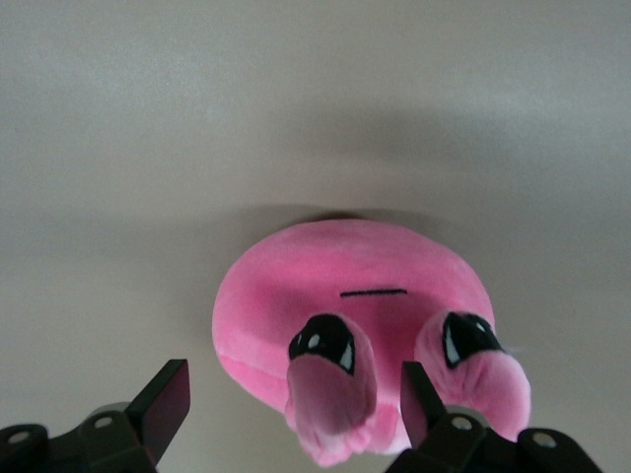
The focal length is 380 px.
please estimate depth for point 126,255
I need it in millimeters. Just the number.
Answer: 309
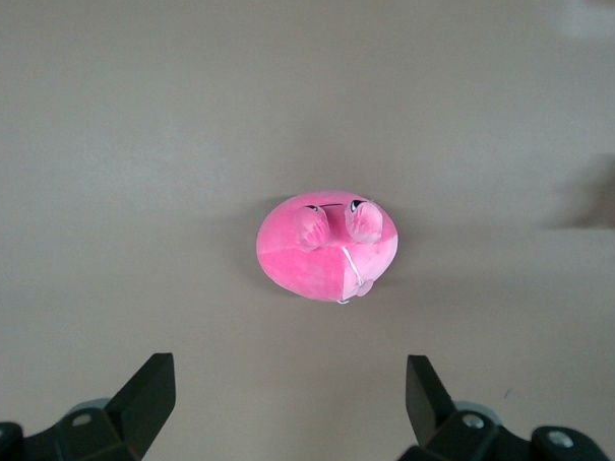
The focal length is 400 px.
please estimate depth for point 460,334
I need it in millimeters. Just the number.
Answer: 630
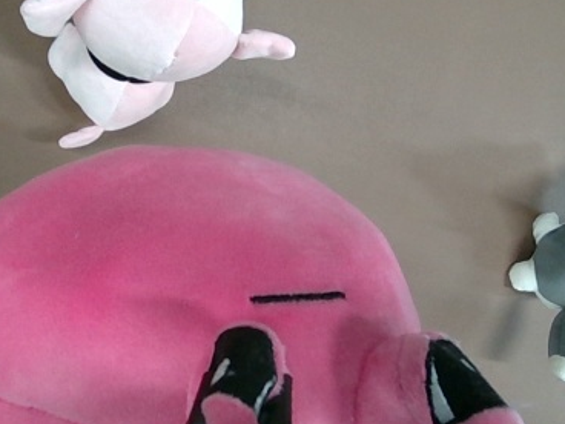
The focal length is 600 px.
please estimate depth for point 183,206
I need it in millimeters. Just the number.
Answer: 186
